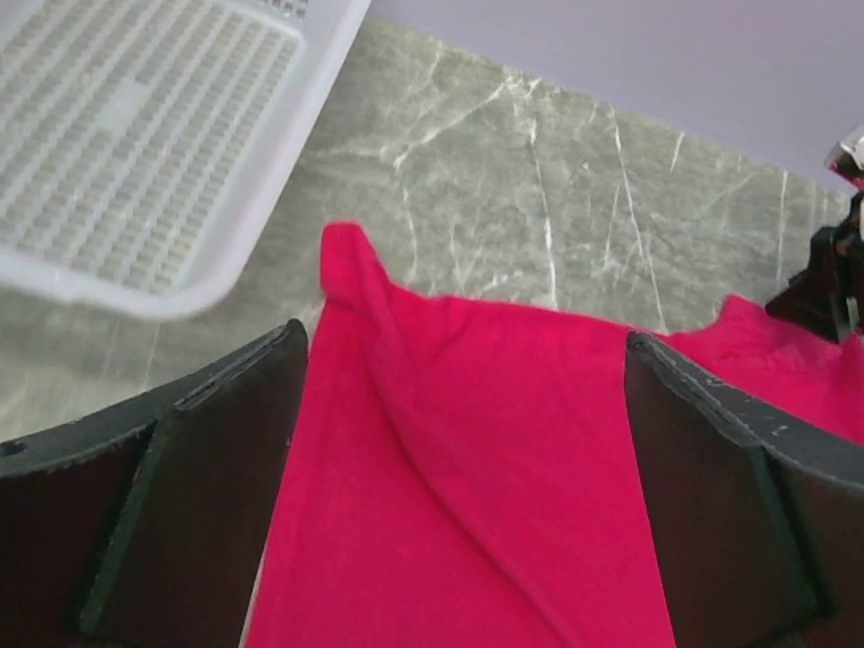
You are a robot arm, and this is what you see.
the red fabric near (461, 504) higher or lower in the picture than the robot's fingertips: lower
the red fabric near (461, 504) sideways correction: left 1.4 centimeters
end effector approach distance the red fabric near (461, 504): 6.4 centimeters
